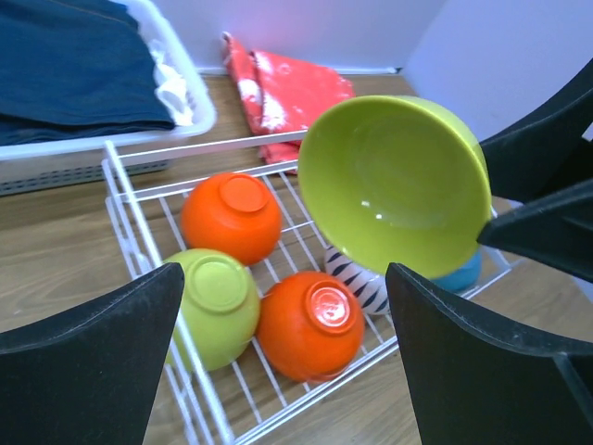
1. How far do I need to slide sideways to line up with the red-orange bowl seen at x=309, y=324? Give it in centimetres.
1.5 cm to the right
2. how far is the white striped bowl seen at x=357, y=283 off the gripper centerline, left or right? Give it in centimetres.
6.9 cm to the right
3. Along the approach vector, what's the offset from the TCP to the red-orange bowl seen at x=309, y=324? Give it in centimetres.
5.8 cm
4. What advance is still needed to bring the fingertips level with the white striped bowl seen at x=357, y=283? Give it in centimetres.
12.2 cm
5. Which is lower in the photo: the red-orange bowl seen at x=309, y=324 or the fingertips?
the red-orange bowl seen at x=309, y=324
